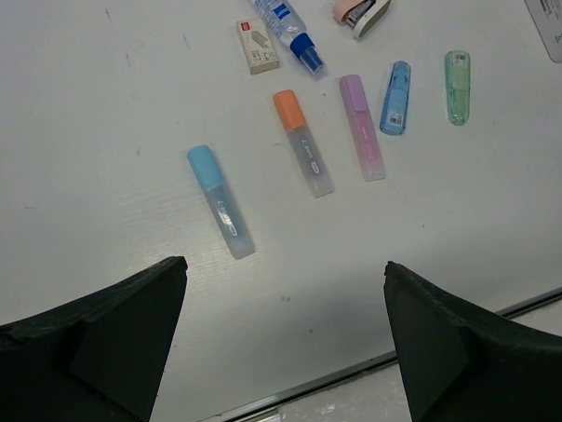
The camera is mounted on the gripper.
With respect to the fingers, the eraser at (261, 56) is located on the left.
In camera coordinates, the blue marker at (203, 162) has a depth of 14 inches.
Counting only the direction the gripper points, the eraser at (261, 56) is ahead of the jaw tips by 12 inches.
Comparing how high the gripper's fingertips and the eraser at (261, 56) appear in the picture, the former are lower.
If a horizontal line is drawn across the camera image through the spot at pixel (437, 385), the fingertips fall above it.
